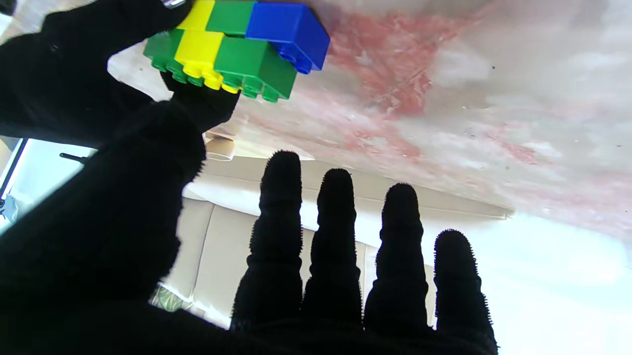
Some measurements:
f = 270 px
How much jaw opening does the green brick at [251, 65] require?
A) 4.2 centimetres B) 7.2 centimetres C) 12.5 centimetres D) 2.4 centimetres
A
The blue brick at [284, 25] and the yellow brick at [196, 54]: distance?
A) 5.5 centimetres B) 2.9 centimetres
A
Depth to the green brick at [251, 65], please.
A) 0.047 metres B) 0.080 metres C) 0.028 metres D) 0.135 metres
D
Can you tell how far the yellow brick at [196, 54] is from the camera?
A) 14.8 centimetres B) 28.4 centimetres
A
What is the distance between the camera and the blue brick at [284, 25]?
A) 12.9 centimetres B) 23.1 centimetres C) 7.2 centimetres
A
